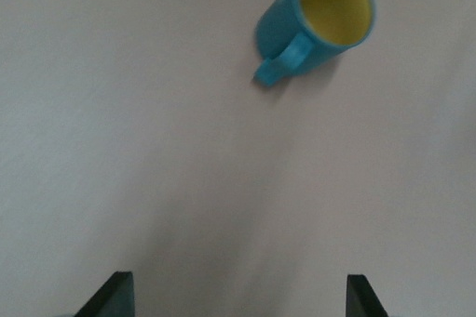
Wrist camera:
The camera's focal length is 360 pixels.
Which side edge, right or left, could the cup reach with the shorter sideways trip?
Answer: right
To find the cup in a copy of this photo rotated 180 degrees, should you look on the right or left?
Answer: left
